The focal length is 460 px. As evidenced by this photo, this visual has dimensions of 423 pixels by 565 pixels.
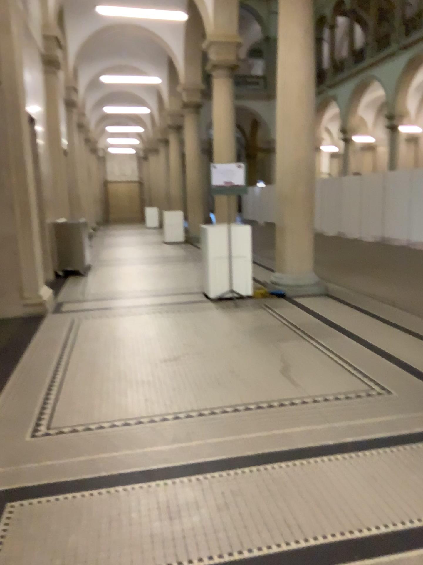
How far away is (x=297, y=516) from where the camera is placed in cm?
202

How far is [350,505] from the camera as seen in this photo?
6.84 feet

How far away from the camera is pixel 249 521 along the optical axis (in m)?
2.01

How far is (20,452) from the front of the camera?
8.59ft

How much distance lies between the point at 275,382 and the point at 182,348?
1.09 metres

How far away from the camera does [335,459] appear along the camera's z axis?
2.45 meters

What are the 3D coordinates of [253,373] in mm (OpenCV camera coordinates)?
(323, 725, 3645)

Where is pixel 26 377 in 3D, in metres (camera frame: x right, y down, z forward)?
(-1.50, 0.78, 3.72)

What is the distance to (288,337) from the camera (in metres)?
4.48

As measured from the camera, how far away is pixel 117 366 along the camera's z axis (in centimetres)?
388

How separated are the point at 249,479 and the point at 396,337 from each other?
8.59 feet

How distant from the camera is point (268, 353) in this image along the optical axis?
4082 millimetres

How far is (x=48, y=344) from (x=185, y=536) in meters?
3.00

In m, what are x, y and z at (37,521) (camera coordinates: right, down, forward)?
(-0.78, 1.06, 2.06)

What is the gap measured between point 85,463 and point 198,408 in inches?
33.3

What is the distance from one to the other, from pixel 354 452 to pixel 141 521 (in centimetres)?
119

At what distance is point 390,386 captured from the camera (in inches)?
131
